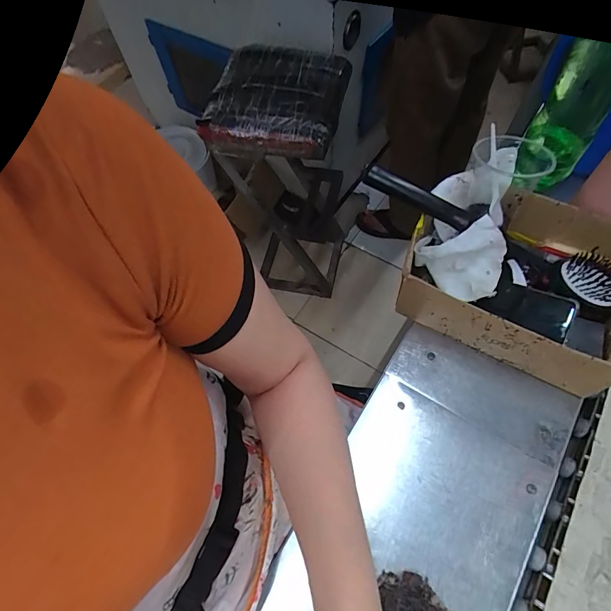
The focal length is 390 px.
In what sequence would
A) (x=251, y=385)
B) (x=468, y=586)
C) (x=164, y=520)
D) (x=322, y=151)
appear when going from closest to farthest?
(x=164, y=520) → (x=251, y=385) → (x=468, y=586) → (x=322, y=151)

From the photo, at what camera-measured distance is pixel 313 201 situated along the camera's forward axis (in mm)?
1336

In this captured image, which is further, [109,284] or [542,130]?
[542,130]

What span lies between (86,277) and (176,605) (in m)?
0.281

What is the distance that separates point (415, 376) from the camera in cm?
51.9

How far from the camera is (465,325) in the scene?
48.4cm

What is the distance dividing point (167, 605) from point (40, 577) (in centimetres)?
17.2

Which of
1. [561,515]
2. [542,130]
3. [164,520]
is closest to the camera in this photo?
[164,520]

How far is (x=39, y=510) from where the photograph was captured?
0.159 meters

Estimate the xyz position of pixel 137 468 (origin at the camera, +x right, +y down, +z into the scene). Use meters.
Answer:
(-0.081, 0.079, 0.188)

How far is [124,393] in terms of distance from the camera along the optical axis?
18.1 centimetres

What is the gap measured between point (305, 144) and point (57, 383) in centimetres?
76.7

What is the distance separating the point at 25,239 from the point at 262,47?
100.1 cm

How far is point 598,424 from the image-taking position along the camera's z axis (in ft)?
1.641

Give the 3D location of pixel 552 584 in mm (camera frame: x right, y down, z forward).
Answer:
(274, 310, 429)

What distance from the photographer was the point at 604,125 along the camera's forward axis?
52.2 centimetres

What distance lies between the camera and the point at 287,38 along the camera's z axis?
3.159ft

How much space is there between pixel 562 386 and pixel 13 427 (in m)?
0.557

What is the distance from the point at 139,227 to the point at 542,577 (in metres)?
0.550

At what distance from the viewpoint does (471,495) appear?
447 millimetres

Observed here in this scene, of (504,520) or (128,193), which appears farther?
(504,520)

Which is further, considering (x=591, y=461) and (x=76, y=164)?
(x=591, y=461)

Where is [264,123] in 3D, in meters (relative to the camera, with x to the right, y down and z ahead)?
(-0.087, -0.387, 0.821)
